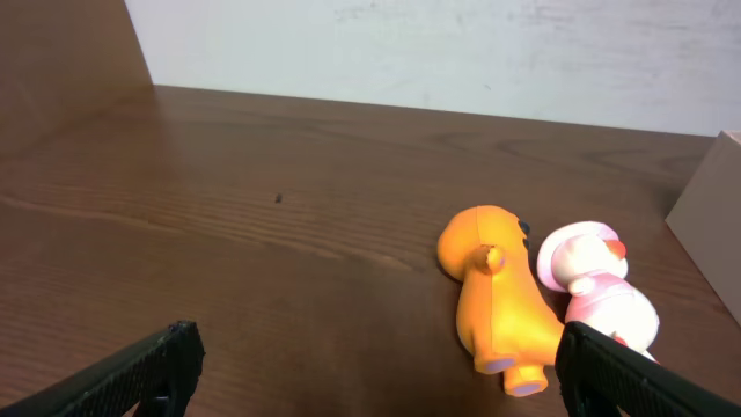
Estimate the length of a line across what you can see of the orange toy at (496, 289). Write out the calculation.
Actual size ≈ 13.1 cm
Edge pixels: (468, 210), (533, 392)
Apparent size = √((533 − 468)² + (392 − 210)²) = 193 px
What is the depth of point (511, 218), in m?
0.286
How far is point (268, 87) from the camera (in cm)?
63.8
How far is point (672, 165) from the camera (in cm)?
47.5
